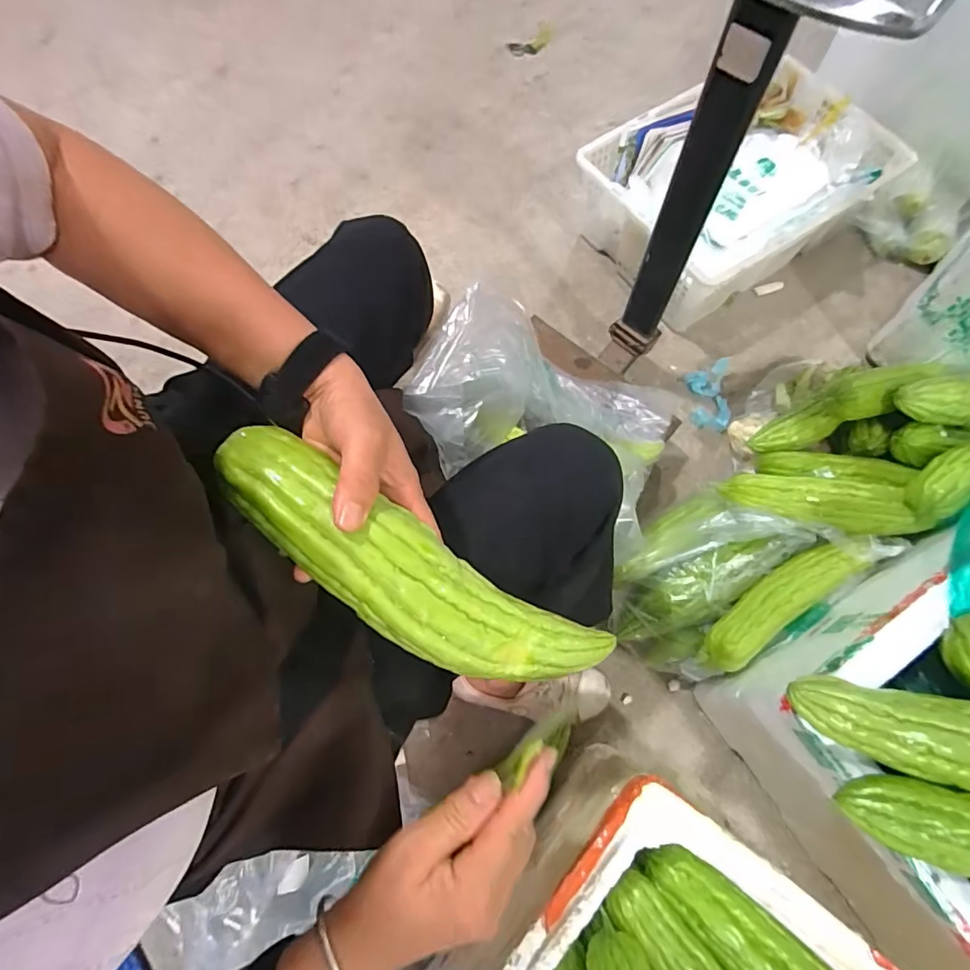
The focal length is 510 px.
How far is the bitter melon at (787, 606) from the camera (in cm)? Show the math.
Endpoints: (706, 666), (866, 540)
Real size ≈ 26.5 cm
Size in pixels = √((866 − 706)² + (666 − 540)²) = 204 px
Depth = focal length × real size ÷ size in pixels = 510 × 26.5 ÷ 204 = 66.2 cm
